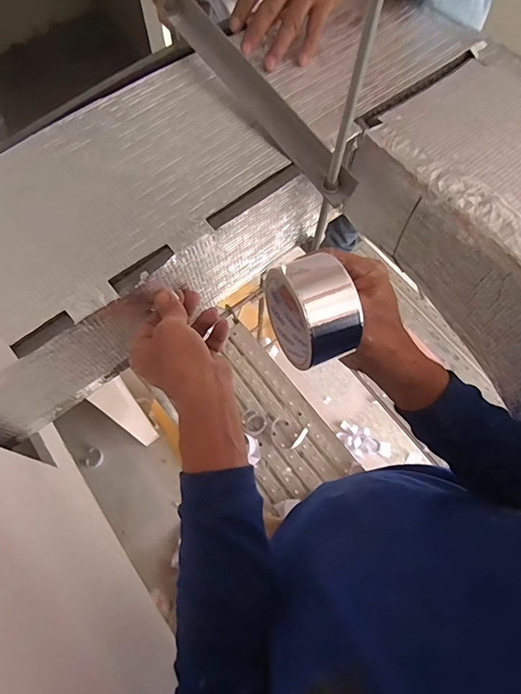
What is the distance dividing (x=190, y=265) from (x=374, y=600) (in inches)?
13.22

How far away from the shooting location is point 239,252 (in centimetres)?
49.6

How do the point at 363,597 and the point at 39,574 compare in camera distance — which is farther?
the point at 39,574

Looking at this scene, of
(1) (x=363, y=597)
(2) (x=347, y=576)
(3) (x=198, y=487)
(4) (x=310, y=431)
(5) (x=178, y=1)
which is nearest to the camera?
(1) (x=363, y=597)

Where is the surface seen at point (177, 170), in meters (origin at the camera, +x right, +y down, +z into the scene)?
(-0.089, -0.189, 0.459)

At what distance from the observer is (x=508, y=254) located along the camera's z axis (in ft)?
1.35

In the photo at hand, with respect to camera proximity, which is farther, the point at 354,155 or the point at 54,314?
the point at 354,155

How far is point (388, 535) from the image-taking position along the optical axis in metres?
0.33

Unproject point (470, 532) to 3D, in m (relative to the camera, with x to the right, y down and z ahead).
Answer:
(0.144, 0.128, 0.302)

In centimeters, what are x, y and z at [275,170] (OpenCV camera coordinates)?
(1.6, -18.8, 45.7)

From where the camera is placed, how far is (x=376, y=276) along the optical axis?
1.260ft

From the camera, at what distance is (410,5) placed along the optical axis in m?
0.56

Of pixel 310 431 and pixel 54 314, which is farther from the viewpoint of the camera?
pixel 310 431

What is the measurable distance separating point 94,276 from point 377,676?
37.5 centimetres

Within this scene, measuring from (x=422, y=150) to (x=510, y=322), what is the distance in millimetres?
203

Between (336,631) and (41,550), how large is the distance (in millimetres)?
246

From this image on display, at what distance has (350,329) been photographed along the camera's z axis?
1.137 feet

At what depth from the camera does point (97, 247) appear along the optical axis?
428 millimetres

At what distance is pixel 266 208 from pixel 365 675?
1.299ft

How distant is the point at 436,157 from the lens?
0.46 metres

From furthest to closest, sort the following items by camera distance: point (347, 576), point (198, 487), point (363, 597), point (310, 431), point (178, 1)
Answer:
1. point (310, 431)
2. point (178, 1)
3. point (198, 487)
4. point (347, 576)
5. point (363, 597)

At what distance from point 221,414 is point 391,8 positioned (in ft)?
1.82

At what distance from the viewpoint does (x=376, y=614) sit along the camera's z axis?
0.842 feet
